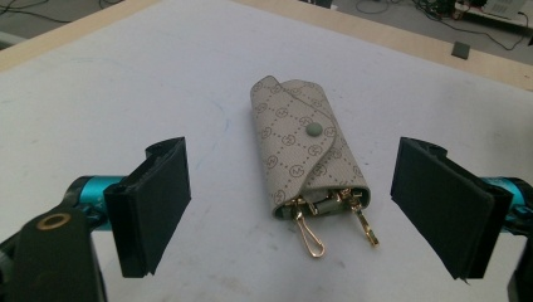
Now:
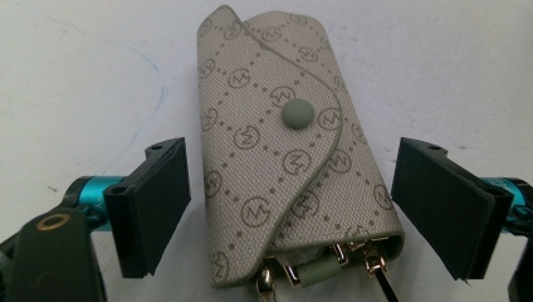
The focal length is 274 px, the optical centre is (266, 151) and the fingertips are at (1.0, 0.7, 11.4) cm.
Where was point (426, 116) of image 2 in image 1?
[384, 141]
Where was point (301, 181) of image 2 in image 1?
[317, 158]
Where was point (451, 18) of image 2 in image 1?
[400, 86]
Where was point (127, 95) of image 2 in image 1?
[206, 122]
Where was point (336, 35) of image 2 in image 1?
[329, 94]
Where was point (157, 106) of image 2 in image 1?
[225, 129]
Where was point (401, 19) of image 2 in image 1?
[369, 86]
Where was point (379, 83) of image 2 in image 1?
[356, 122]
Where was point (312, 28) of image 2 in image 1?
[317, 89]
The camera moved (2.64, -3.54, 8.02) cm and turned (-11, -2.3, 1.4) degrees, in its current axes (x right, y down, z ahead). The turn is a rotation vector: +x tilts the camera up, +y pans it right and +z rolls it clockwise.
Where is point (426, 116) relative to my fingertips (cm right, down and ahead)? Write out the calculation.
Same point in image 1: (384, 141)
Lens distortion: small
Without the rotation = (384, 141) rotated by (11, 2.3, -1.4) degrees = (400, 83)
Disparity in y = 83 - 116 = -33 px
Pixels from centre = 83 - 151 = -68 px
Depth = (focal length * move down - pixels from centre * move ahead) / disparity = (274 * (-3.54) - (-68) * 8.02) / (-33) = (-969.96 - (-545.36)) / (-33) = -424.6 / (-33) = 12.9 cm
Right of the camera = (x - centre x) * depth / focal length = (426 - 266) * 12.9 / 274 = 7.5 cm
Down from the camera = (y - centre y) * depth / focal length = (116 - 151) * 12.9 / 274 = -1.6 cm
From the fingertips = (right, down, depth) - fingertips = (7.5, -1.6, 12.9) - (1.0, 0.7, 11.4) = (6.5, -2.3, 1.5) cm
Between the fingers? no
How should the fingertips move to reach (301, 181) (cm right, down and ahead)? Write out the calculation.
Same point in image 1: (317, 158)
Lens distortion: small
Without the rotation = (317, 158) rotated by (11, 2.3, -1.4) degrees = (329, 103)
Disparity in y = 103 - 181 = -78 px
Pixels from centre = 103 - 151 = -48 px
Depth = (focal length * move down - pixels from centre * move ahead) / disparity = (274 * (-3.54) - (-48) * 8.02) / (-78) = (-969.96 - (-384.96)) / (-78) = -585 / (-78) = 7.5 cm
Right of the camera = (x - centre x) * depth / focal length = (301 - 266) * 7.5 / 274 = 1.0 cm
Down from the camera = (y - centre y) * depth / focal length = (181 - 151) * 7.5 / 274 = 0.8 cm
From the fingertips = (right, down, depth) - fingertips = (1.0, 0.8, 7.5) - (1.0, 0.7, 11.4) = (0.0, 0.1, -3.9) cm
Between the fingers? maybe
